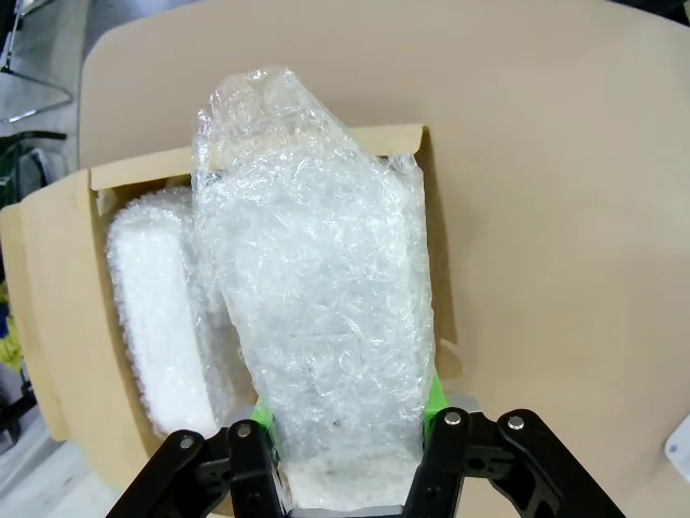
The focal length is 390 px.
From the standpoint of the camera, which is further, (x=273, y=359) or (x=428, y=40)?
(x=428, y=40)

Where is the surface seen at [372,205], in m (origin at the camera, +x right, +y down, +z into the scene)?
(0.007, -0.016, 0.103)

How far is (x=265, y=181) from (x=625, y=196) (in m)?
0.27

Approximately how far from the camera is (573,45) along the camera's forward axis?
0.23m

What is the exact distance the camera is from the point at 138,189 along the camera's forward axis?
0.645 feet

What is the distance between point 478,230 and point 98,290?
0.796ft

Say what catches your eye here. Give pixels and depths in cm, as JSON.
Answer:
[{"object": "wrapped clock", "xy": [325, 303], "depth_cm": 10.8}, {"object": "open cardboard box", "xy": [54, 281], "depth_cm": 21.6}]

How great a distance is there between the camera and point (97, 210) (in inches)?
7.40

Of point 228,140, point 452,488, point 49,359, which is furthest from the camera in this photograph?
point 49,359

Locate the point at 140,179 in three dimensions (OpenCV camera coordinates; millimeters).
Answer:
(-105, -43, 176)

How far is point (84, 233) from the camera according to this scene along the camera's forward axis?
18.9cm

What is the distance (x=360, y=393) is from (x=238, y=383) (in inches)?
5.11

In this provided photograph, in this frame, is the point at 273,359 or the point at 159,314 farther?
the point at 159,314

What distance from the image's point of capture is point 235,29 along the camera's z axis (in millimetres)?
243

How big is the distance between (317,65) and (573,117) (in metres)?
0.18

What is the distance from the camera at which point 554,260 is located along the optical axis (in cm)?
25.6

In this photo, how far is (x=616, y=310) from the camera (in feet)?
0.85

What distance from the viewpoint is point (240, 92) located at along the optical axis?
112 mm
